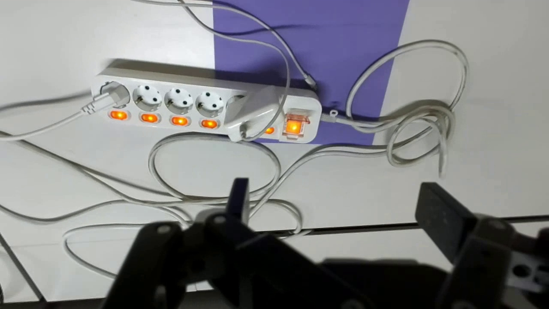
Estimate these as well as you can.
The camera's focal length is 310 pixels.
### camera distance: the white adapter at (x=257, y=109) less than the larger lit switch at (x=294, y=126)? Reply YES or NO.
YES

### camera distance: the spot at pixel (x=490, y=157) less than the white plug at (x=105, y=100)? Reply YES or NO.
NO

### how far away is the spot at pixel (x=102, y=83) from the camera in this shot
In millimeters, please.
415 mm

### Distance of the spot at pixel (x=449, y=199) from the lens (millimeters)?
136 mm

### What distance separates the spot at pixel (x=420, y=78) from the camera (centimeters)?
47.5 cm

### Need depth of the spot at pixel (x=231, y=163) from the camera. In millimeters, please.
538 mm

